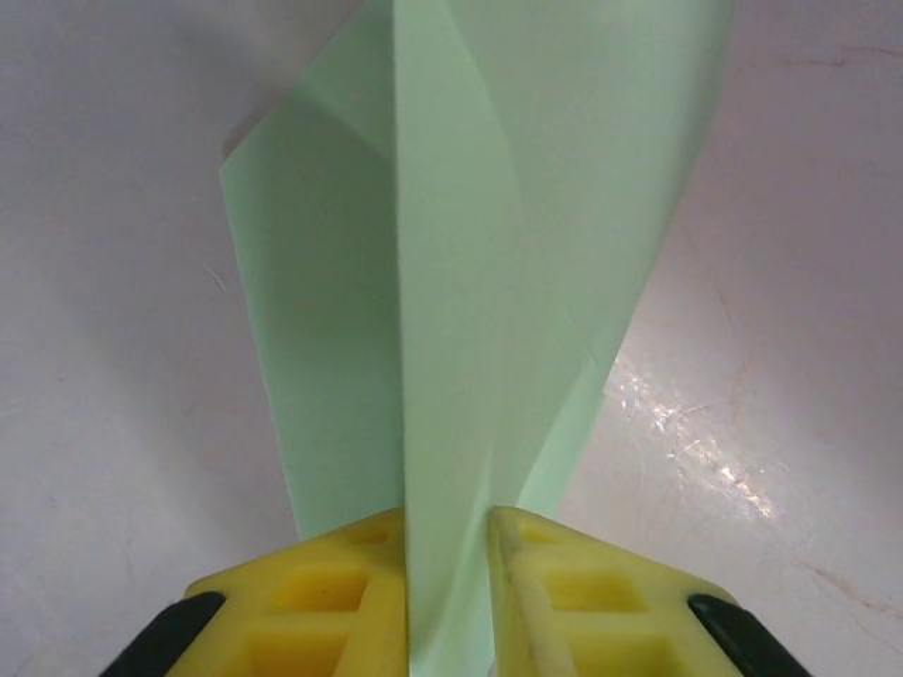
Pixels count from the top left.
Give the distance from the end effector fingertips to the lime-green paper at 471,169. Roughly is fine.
About 3 inches.
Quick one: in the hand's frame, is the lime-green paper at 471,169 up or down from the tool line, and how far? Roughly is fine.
2 inches up.
